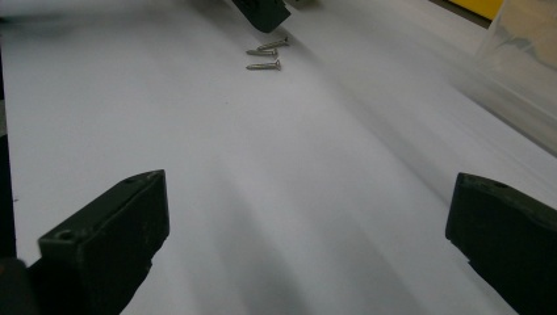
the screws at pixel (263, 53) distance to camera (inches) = 8.2
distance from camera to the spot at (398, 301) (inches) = 4.5
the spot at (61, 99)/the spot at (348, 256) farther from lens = spot at (61, 99)
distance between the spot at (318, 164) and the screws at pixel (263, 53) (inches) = 4.0
